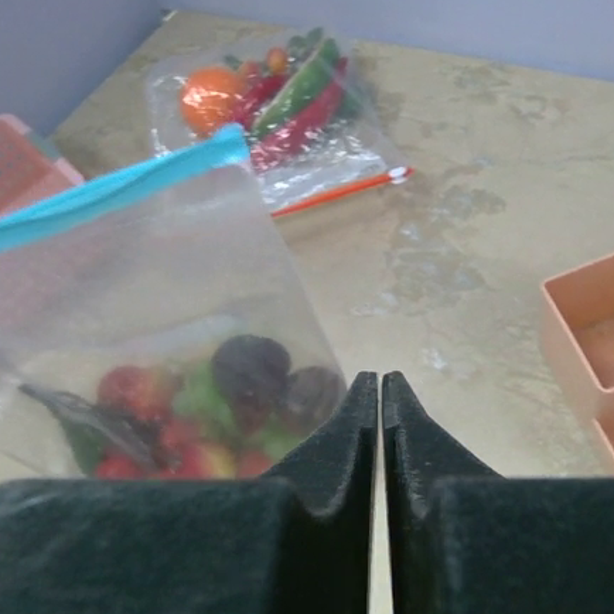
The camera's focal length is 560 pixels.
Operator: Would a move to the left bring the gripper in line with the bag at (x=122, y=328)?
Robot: Yes
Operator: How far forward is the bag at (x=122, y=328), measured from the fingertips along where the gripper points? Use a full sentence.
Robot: In the gripper's forward direction, the gap from the tips to the bag at (x=122, y=328) measures 0.113 m.
